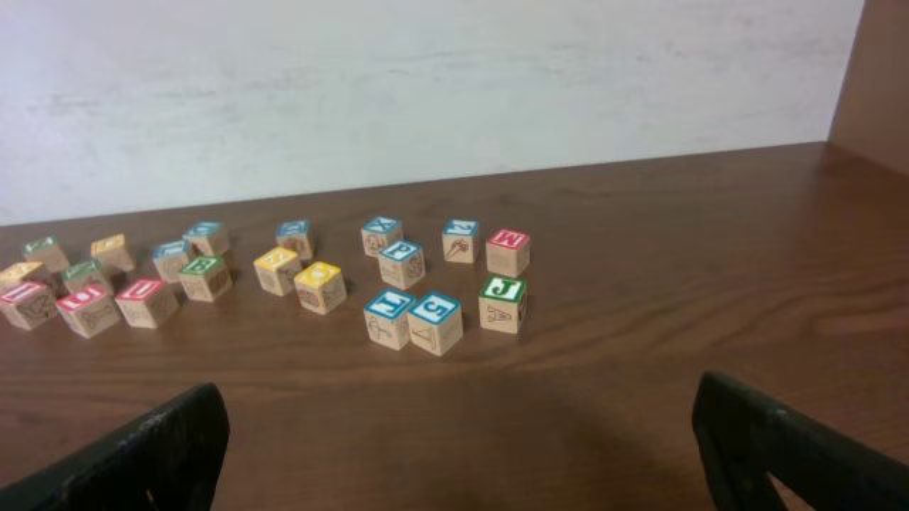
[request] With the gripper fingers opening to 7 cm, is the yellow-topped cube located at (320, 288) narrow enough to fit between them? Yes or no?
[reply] yes
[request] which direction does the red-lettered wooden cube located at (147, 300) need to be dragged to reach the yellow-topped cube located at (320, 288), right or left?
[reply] right
